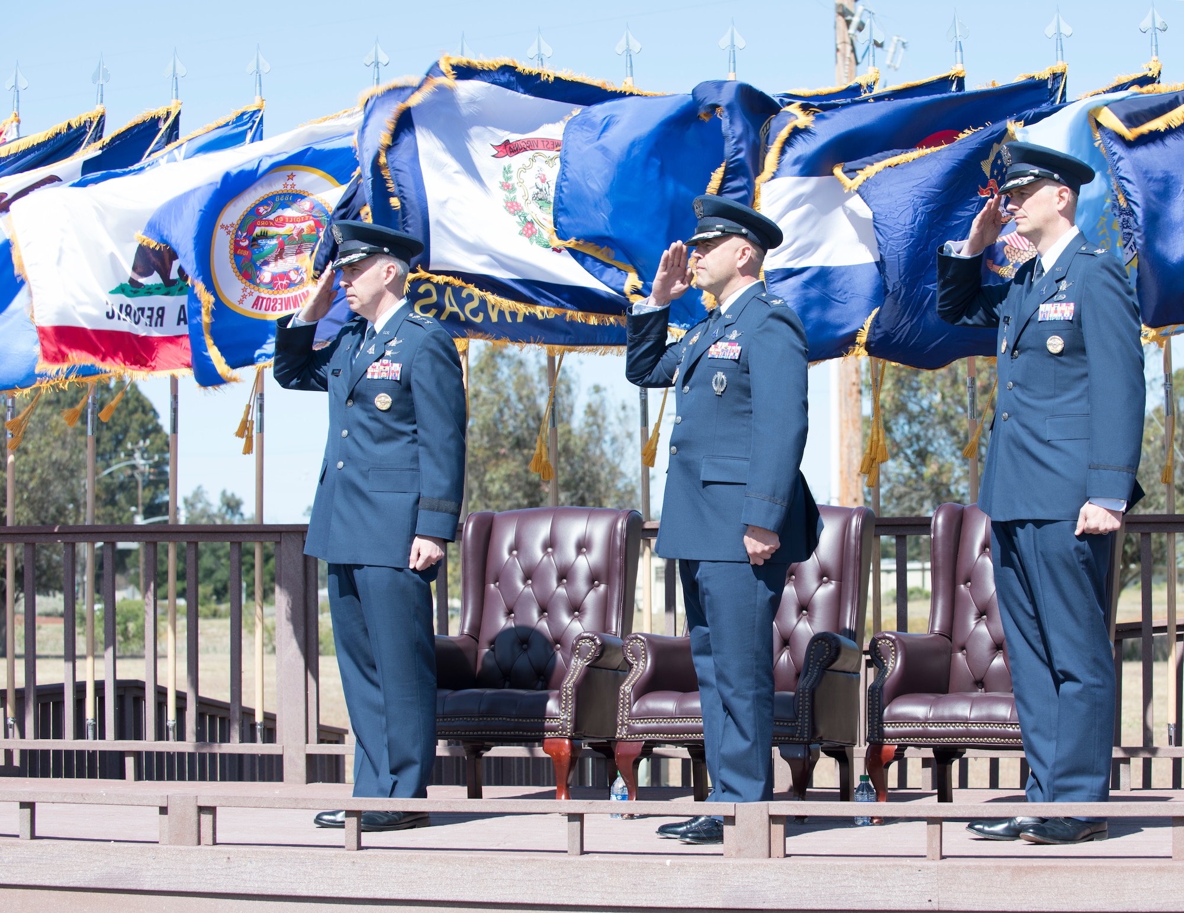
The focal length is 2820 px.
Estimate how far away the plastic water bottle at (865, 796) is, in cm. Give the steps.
Edges: (865, 773), (865, 826)
Actual span ≈ 17.7 cm
Span in pixels = 826 − 773 = 53 px
Distance from the camera = focal length × actual span / span in pixels = 2820 × 17.7 / 53 = 941.8 cm
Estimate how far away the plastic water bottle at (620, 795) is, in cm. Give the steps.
Edges: (617, 771), (617, 819)
Actual span ≈ 16.5 cm
Span in pixels = 819 − 771 = 48 px
Distance from the camera = focal length × actual span / span in pixels = 2820 × 16.5 / 48 = 969.4 cm
